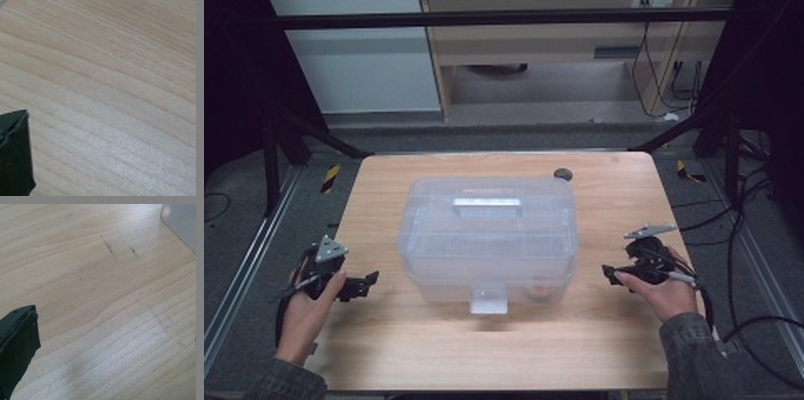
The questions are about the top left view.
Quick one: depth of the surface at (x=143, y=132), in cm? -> 14.7 cm
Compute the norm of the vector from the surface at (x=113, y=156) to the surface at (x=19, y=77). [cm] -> 5.8 cm
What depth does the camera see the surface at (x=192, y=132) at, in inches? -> 5.7 in
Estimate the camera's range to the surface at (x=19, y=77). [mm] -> 163 mm
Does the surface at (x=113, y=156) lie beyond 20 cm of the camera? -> no
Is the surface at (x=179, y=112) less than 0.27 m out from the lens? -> yes
